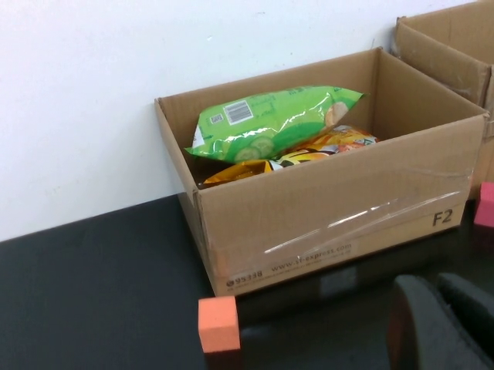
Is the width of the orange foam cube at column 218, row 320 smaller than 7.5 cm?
yes
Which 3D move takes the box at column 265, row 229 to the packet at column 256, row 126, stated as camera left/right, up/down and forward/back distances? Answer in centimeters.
left 0.7 cm, then up 11.2 cm, then forward 7.2 cm
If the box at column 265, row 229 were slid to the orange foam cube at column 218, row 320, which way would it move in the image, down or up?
down
